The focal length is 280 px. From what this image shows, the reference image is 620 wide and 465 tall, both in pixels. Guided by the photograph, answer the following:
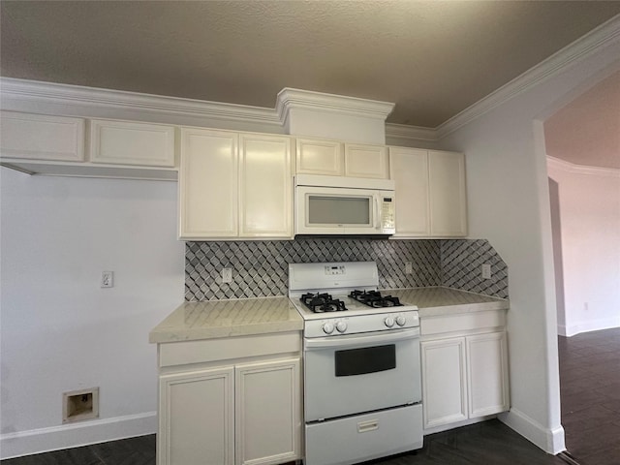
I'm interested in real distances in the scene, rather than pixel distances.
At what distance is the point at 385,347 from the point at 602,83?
2.39 metres

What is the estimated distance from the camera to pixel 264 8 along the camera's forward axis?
4.46 ft

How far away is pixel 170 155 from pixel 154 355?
1.49m

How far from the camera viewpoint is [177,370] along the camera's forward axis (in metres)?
1.54

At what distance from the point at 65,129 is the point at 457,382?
3099 millimetres

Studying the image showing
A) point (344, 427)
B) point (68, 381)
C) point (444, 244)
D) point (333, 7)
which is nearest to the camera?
point (333, 7)

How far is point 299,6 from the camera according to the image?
1349mm

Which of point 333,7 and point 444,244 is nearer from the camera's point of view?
point 333,7

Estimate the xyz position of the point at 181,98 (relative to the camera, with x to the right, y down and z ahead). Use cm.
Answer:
(-99, -104, 218)

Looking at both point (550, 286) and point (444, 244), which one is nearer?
point (550, 286)

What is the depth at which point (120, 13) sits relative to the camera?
1382 mm

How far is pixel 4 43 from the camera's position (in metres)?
1.58

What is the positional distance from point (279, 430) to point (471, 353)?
1.45 m

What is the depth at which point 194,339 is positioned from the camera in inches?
60.5

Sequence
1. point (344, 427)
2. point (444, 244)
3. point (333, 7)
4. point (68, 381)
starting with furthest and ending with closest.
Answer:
point (444, 244) → point (68, 381) → point (344, 427) → point (333, 7)

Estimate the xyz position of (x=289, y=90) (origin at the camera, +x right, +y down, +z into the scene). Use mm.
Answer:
(-153, -1042, 2064)

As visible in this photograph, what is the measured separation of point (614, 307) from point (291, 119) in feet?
19.4

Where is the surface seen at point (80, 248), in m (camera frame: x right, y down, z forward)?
(-1.66, 0.12, 2.04)

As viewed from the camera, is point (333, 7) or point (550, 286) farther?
point (550, 286)

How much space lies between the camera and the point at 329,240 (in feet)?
8.13

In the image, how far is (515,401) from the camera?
2.07 metres

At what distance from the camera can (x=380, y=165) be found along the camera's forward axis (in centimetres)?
228

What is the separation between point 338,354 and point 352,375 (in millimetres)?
162
